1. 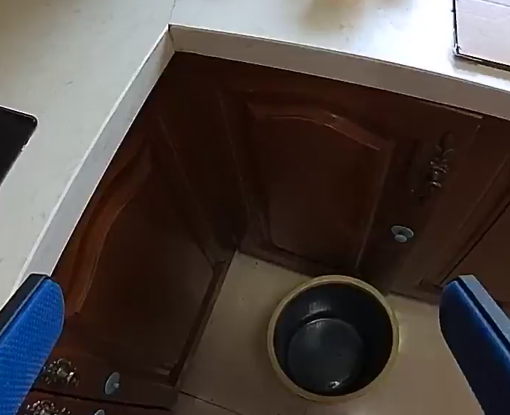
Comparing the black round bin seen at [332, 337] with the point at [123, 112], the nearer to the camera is the point at [123, 112].
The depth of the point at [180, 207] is 67.2 cm.
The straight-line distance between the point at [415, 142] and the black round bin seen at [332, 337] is 63.9 cm.
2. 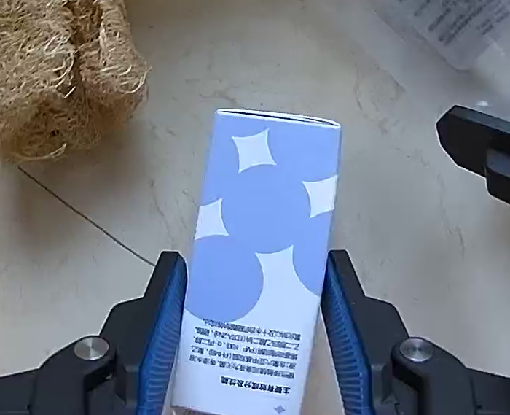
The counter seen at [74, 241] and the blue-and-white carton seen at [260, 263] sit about 6.9 cm from each other.
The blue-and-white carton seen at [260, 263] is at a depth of 10.7 cm.
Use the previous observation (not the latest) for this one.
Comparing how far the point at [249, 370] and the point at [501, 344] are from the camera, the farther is the point at [249, 370].
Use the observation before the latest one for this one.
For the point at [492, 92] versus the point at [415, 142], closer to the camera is the point at [492, 92].
